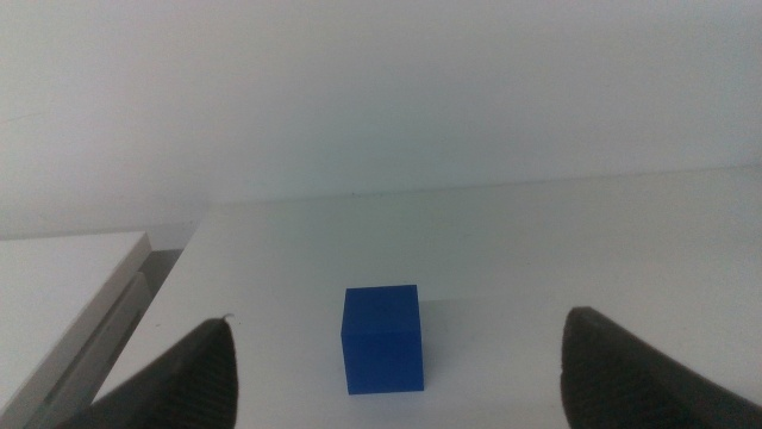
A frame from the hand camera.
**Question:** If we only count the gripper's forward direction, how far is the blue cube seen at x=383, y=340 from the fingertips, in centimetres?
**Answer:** 18.7

